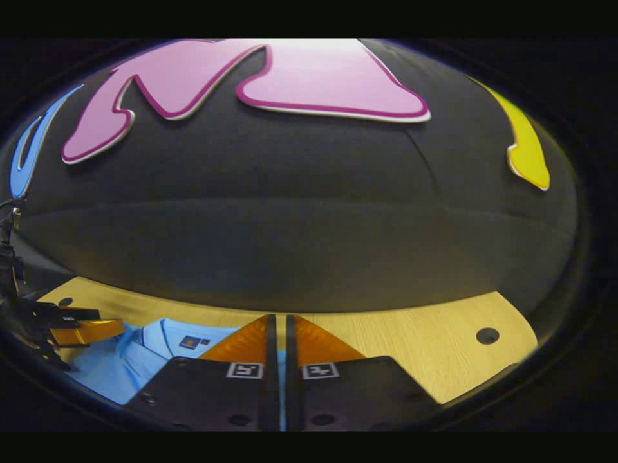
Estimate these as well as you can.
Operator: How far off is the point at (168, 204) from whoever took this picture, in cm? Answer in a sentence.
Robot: Seen from the camera, the point at (168, 204) lies at a depth of 16.9 cm.
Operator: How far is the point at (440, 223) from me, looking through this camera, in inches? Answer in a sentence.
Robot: In this image, the depth of the point at (440, 223) is roughly 8.1 in.
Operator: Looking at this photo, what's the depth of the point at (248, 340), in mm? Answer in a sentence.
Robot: The point at (248, 340) is at a depth of 94 mm.
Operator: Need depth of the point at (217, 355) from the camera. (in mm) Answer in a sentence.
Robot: In this image, the depth of the point at (217, 355) is roughly 72 mm.
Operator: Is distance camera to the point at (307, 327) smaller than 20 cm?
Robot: Yes.
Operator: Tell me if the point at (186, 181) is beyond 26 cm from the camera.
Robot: No.
